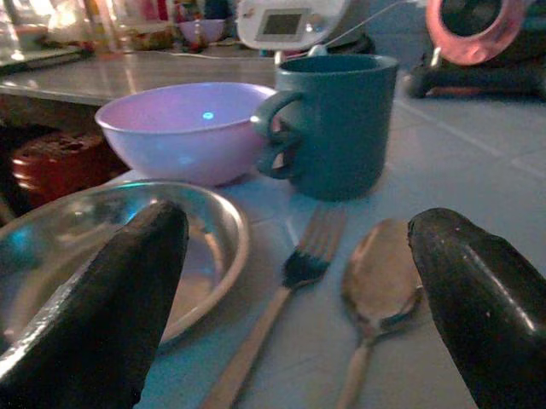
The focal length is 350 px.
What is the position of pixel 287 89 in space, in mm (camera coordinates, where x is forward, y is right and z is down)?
(214, 9, -69)

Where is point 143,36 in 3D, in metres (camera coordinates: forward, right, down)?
(1.006, -0.379, -0.481)

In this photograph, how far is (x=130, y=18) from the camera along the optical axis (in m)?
1.01

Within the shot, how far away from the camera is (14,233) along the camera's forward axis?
188 millimetres

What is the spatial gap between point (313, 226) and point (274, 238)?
1.08 inches

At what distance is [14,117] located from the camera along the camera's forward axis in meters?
0.81

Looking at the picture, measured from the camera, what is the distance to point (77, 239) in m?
0.21

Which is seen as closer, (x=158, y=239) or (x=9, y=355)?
(x=9, y=355)

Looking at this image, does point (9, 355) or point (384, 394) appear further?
point (384, 394)

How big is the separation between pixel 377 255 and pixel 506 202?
5.36 inches

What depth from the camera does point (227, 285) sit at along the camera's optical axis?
0.15 meters

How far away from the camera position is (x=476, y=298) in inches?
2.68

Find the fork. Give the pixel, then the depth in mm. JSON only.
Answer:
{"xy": [294, 276], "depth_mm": 183}

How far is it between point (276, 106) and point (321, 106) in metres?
0.03

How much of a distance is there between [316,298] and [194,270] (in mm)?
66

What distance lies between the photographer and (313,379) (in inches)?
5.42

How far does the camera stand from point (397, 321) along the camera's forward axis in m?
0.15
